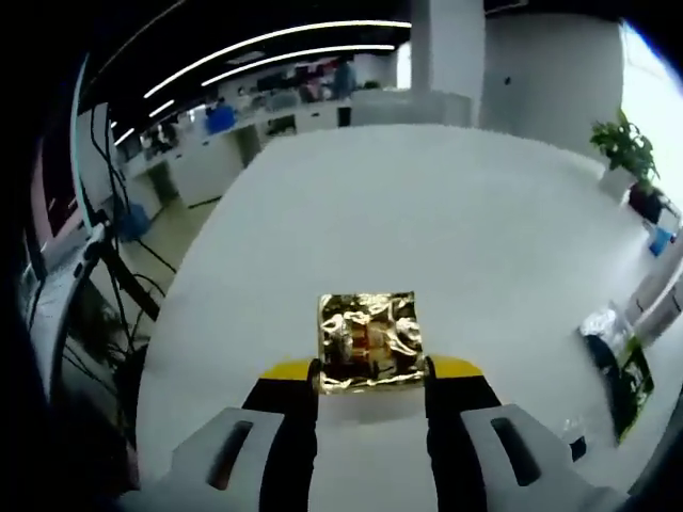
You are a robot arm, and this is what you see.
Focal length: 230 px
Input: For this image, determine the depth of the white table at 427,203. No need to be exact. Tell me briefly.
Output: The depth of the white table at 427,203 is 32 centimetres.
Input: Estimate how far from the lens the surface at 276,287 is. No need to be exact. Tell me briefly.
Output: The camera depth at the surface at 276,287 is 22 centimetres.
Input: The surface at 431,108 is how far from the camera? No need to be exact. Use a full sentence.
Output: The surface at 431,108 lies at roughly 83 centimetres from the camera.
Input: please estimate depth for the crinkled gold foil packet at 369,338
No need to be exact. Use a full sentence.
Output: The distance from the camera to the crinkled gold foil packet at 369,338 is 13 centimetres.
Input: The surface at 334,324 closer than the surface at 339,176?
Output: Yep
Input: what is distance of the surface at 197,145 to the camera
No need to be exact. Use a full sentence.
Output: The camera sees the surface at 197,145 at a depth of 155 centimetres.
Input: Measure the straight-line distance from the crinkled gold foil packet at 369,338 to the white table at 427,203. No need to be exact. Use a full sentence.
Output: Measured point to point, the crinkled gold foil packet at 369,338 and the white table at 427,203 are 25 centimetres apart.
